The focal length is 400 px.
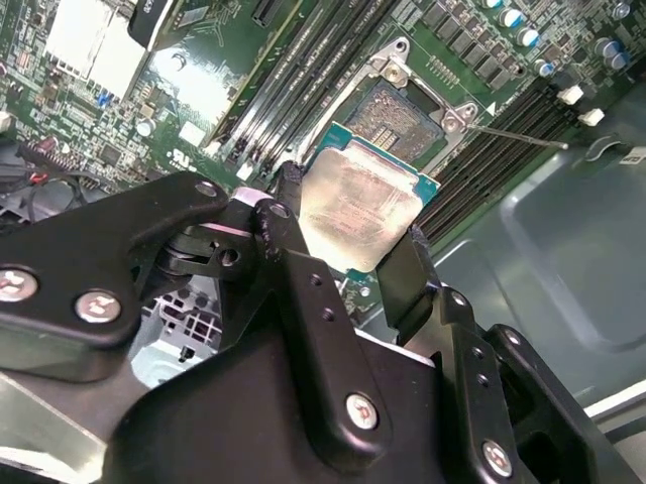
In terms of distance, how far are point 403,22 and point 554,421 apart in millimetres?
196

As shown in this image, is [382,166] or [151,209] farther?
[382,166]

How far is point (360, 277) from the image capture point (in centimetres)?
16.0

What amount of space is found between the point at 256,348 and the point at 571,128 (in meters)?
0.244

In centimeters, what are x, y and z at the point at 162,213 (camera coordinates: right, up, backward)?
(-3.5, 0.6, -8.7)

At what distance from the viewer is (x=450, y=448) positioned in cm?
6.9

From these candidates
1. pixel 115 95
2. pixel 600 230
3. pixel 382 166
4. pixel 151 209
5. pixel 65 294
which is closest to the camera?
pixel 65 294

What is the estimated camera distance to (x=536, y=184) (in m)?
0.255

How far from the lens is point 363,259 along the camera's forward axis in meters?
0.155

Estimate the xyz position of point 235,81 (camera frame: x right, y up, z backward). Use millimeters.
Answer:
(-49, 91, -228)

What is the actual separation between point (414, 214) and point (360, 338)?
6.8 cm

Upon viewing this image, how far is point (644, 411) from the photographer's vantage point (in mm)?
150

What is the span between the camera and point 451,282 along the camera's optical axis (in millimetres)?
268

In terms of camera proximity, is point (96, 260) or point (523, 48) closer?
point (96, 260)

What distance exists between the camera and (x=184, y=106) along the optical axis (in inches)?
9.34

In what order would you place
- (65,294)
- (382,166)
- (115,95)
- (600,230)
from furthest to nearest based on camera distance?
(115,95)
(600,230)
(382,166)
(65,294)

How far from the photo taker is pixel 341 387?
63mm

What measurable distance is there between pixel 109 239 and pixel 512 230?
237 millimetres

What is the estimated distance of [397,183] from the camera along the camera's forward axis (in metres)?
0.138

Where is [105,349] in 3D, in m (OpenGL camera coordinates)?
(-0.031, -0.016, -0.057)

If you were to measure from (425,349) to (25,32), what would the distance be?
0.260m

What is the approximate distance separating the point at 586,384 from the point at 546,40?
174mm
